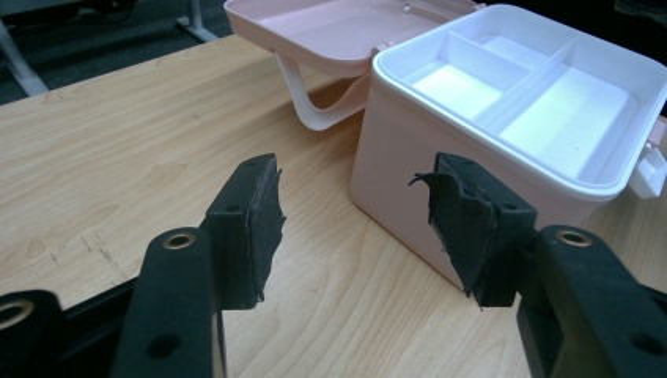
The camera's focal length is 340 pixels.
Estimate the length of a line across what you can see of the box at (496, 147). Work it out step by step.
Physical size ≈ 14.4 cm
Edge pixels: (369, 97), (616, 195)
Size in the image = √((616 − 369)² + (195 − 97)²) = 266 px
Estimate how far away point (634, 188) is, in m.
0.223
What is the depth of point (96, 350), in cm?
6.3
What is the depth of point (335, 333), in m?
0.233
